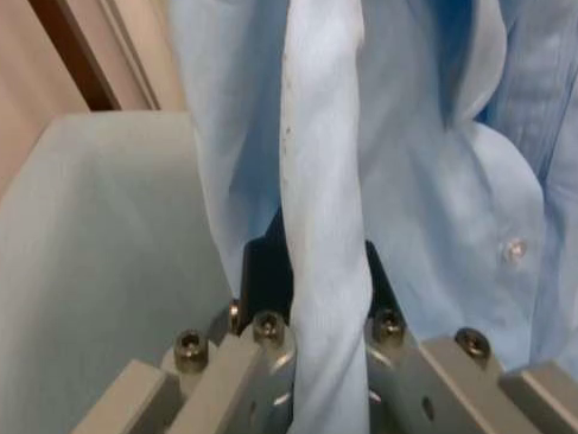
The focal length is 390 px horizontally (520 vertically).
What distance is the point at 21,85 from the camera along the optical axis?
0.638m

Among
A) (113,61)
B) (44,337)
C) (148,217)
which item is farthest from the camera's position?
(113,61)

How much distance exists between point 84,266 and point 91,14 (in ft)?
2.037

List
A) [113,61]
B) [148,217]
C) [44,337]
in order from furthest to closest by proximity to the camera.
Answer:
[113,61]
[148,217]
[44,337]

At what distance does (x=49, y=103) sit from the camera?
27.43 inches

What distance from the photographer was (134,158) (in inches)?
22.31

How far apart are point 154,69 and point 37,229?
0.667 metres

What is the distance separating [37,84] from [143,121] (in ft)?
0.852

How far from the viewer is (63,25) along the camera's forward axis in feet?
1.793

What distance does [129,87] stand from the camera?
3.370ft

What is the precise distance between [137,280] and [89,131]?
188 millimetres

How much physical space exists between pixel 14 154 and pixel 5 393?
1.121 feet

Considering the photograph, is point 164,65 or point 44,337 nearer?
point 44,337

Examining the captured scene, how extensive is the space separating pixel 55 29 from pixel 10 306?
313 mm

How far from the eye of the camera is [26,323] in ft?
1.365

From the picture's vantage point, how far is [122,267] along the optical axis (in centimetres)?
55.6

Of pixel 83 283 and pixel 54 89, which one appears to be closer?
pixel 83 283

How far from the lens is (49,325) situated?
0.433 metres

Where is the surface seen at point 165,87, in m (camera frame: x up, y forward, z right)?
(0.279, 1.091, -0.356)

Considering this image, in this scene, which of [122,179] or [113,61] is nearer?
[122,179]

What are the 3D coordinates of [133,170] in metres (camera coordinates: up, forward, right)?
(0.053, 0.568, -0.235)

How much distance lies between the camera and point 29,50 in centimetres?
67.3

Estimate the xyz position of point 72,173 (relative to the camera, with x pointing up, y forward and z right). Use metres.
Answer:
(0.047, 0.533, -0.311)
